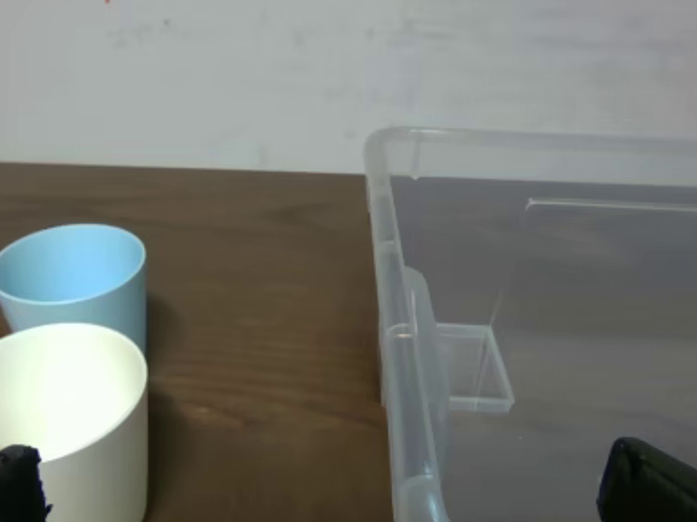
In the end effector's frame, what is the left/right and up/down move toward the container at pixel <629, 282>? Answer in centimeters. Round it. Right by 20 cm and down by 10 cm.
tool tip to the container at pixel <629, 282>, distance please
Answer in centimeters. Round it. About 34 cm.
